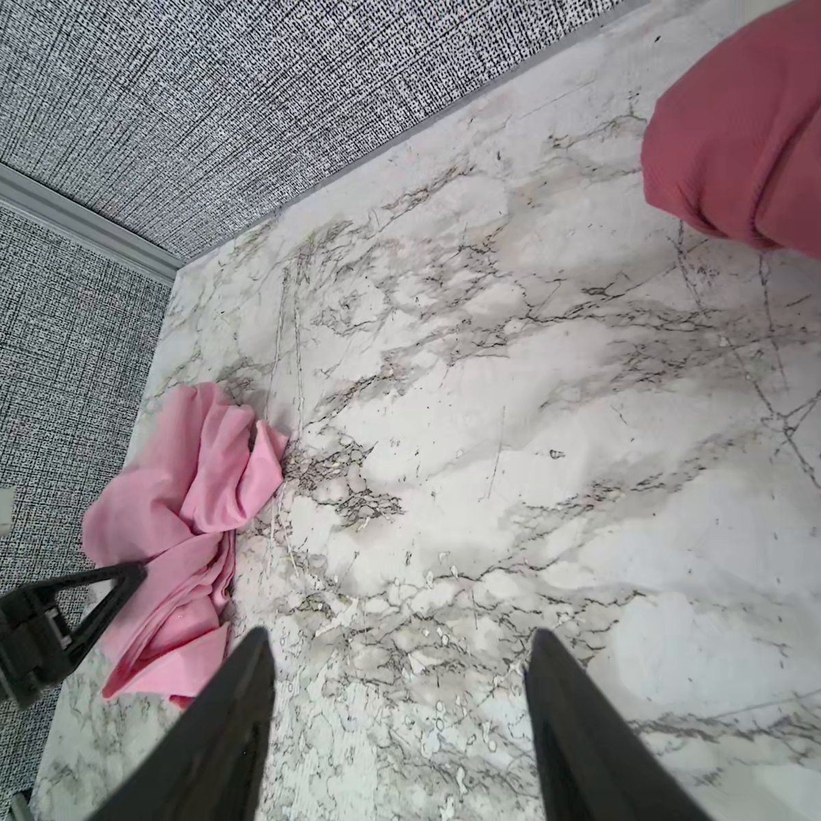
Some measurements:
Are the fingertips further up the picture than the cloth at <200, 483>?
no

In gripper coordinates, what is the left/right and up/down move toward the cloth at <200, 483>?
177 mm to the left, 163 mm down

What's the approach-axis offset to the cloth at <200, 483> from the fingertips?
about 274 mm

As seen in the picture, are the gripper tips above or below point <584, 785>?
above

